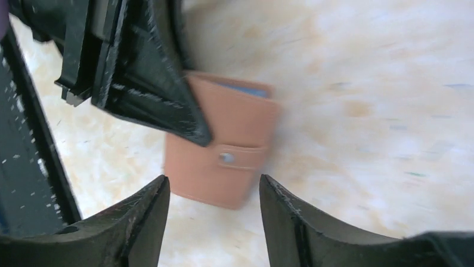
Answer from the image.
how far do I still have to push forward to be even with the card holder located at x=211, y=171
A rough figure will do.
Answer:
4 centimetres.
